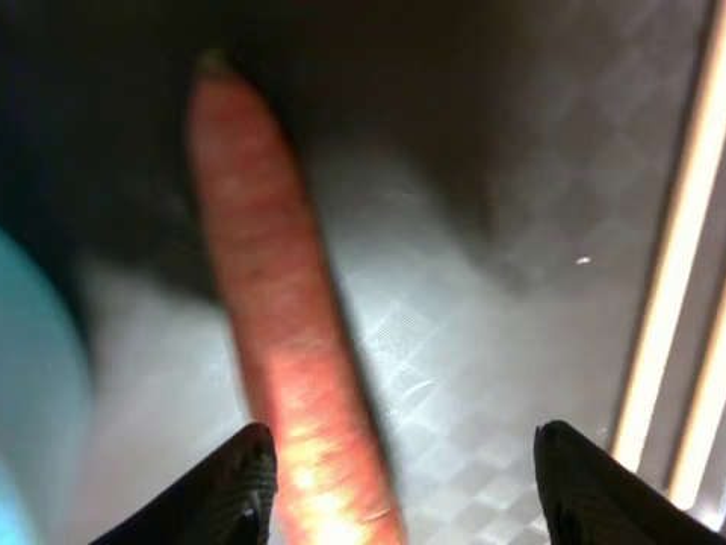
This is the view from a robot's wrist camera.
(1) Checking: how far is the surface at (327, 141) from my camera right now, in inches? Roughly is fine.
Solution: 4 in
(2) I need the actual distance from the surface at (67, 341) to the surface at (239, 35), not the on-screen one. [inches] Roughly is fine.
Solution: 3 in
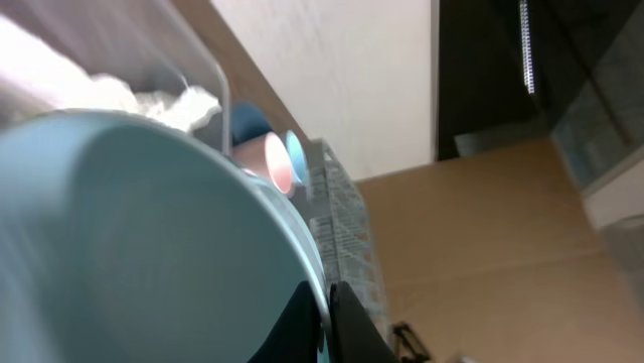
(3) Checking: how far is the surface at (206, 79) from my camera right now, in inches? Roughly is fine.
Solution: 11 in
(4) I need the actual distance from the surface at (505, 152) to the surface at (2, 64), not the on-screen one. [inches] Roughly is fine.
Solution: 49 in
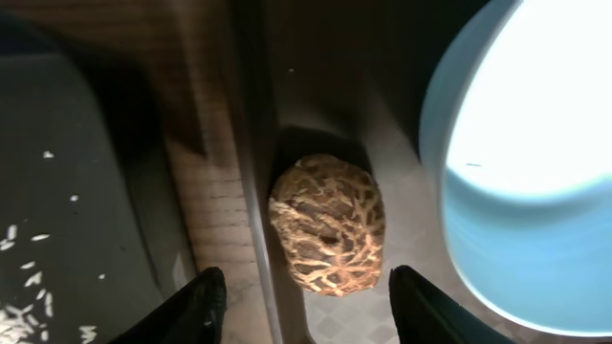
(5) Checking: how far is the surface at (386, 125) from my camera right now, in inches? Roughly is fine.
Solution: 5 in
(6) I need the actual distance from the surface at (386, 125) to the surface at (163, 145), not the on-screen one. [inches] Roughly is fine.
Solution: 3 in
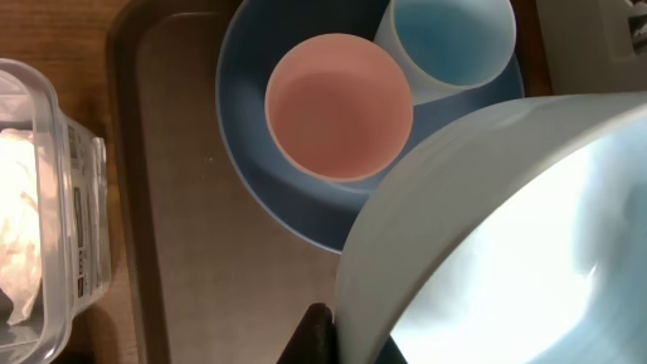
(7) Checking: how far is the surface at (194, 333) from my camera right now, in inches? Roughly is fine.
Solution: 11 in
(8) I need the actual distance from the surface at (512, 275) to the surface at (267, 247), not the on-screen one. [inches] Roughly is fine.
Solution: 7 in
